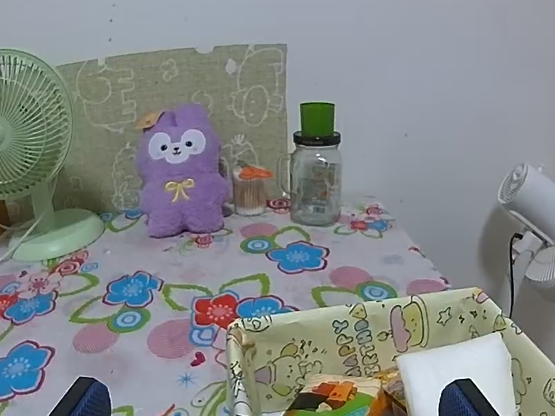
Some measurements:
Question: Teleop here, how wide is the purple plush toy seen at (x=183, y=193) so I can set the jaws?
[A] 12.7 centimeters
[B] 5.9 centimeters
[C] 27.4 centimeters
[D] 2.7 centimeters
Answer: A

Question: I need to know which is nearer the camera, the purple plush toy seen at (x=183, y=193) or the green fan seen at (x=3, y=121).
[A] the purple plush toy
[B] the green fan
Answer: B

